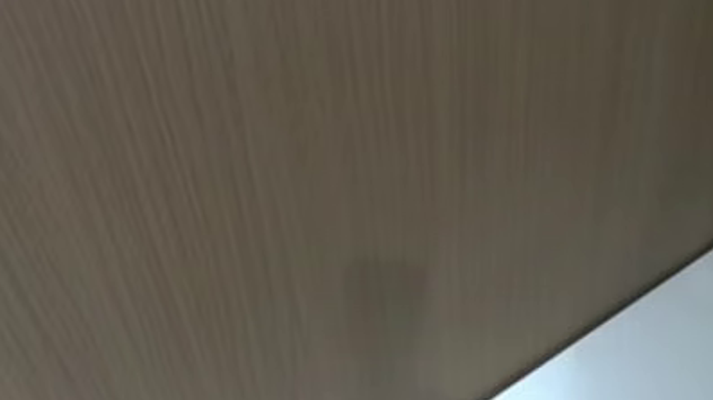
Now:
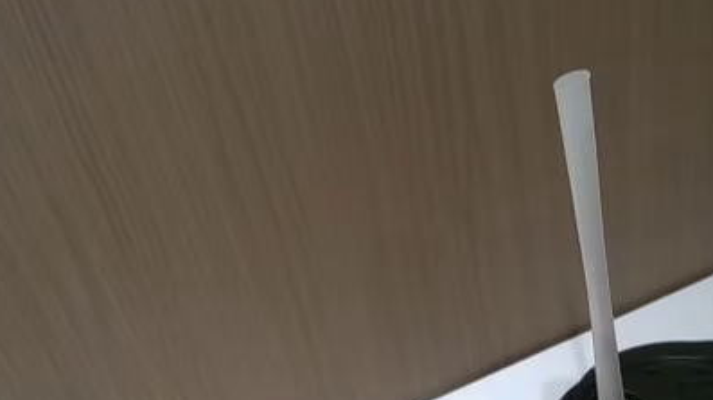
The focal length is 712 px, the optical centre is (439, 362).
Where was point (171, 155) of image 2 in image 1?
out of view
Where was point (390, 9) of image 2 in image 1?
[213, 266]
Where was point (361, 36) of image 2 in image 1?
[186, 294]
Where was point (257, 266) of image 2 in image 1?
out of view
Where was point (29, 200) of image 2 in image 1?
out of view
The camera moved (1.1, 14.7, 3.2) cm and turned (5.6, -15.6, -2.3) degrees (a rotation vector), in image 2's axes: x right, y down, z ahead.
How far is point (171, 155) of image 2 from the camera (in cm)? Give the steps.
Same point in image 1: out of view, so can't triangulate
Estimated depth ≈ 30.7 cm
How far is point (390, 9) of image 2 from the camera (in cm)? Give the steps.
Same point in image 1: (213, 266)
Lens distortion: small
Without the rotation = (213, 266) rotated by (-5.6, 15.6, 2.3) degrees = (418, 335)
Shift in y = 335 - 9 = 326 px
Pixels from centre = 335 - 362 = -27 px
Depth = (focal length * move down - pixels from centre * move ahead) / shift = (712 * 14.7 - (-27) * 3.2) / 326 = (10466.4 - (-86.4)) / 326 = 10552.8 / 326 = 32.4 cm
